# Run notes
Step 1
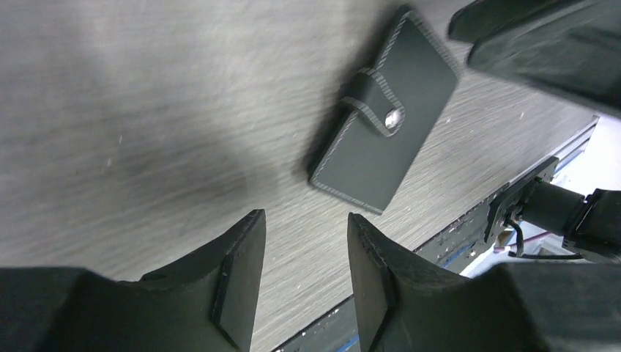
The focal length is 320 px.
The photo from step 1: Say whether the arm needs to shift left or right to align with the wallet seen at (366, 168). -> Right
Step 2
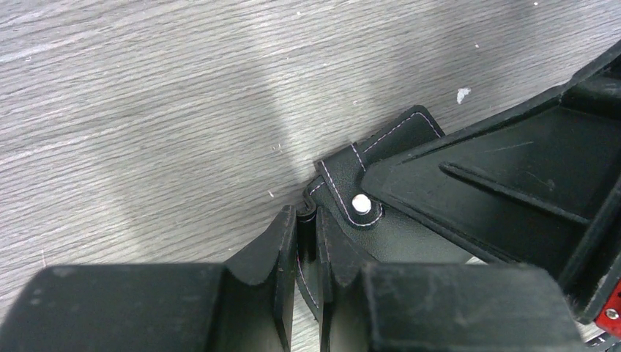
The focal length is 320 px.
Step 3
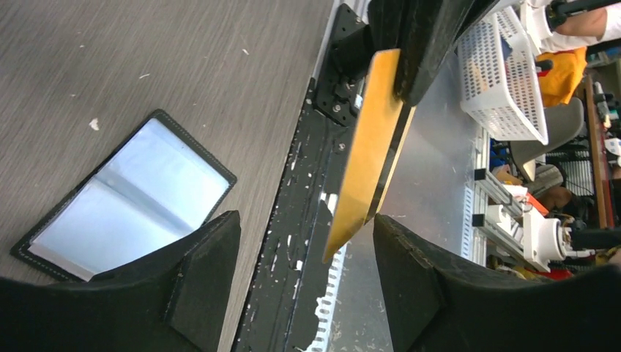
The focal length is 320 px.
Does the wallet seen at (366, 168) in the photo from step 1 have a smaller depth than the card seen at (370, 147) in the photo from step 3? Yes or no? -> No
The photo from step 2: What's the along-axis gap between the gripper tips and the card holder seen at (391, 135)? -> 0.030m
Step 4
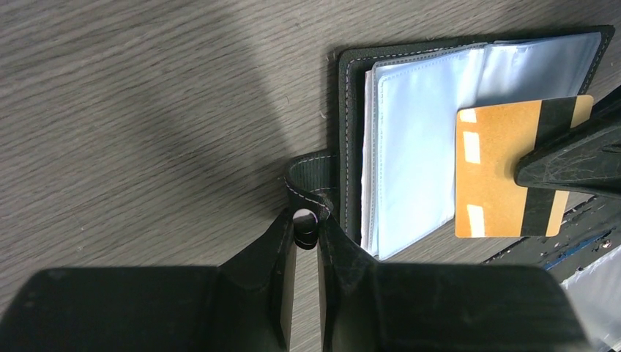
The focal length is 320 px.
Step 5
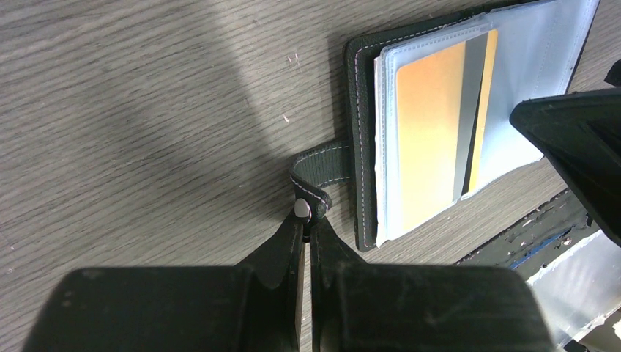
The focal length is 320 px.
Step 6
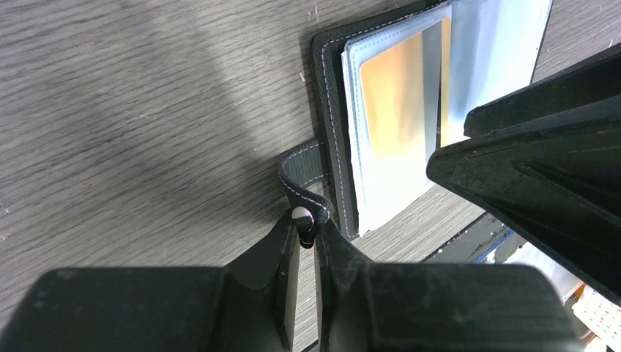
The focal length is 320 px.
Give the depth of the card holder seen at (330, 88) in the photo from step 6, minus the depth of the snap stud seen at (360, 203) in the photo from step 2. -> -0.024m
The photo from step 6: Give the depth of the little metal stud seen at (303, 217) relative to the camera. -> 0.124m
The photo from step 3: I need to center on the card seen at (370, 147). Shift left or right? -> Right
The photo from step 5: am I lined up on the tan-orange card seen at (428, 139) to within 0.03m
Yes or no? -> No
